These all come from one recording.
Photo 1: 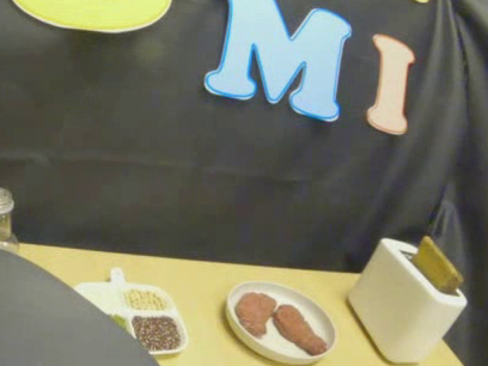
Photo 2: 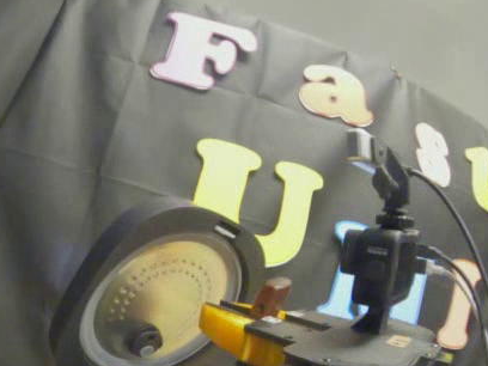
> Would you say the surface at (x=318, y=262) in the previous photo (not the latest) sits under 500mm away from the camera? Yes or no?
no
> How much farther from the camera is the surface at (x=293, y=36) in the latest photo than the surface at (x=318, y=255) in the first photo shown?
334mm
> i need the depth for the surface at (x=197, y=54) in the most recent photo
roughly 1179mm
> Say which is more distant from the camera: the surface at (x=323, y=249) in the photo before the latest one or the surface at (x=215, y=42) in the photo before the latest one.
the surface at (x=323, y=249) in the photo before the latest one
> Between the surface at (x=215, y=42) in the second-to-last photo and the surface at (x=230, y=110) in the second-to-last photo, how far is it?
roughly 157mm
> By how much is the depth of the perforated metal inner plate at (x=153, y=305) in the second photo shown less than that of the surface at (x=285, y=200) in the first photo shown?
533mm
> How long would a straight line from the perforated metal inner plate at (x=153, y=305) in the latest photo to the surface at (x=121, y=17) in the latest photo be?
roughly 1147mm
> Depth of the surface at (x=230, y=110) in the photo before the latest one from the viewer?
roughly 771mm
